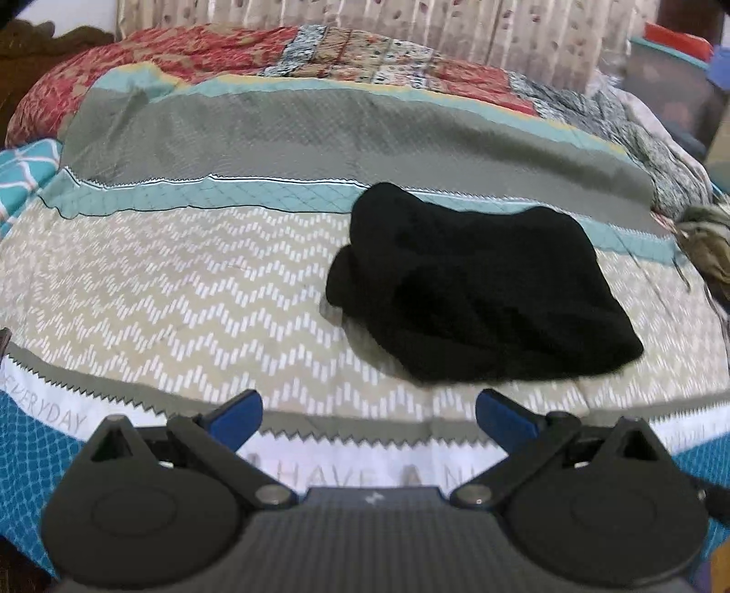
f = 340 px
### Determine whether the patterned bedspread seen at <183, 292> is positioned farther from the camera than the surface at <128, 444>.
yes

### How far is the surface at <138, 275> from where the picture was taken? Answer in m. Leave out the unit.
0.291

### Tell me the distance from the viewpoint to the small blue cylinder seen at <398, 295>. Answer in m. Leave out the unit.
not in the image

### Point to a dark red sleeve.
not visible

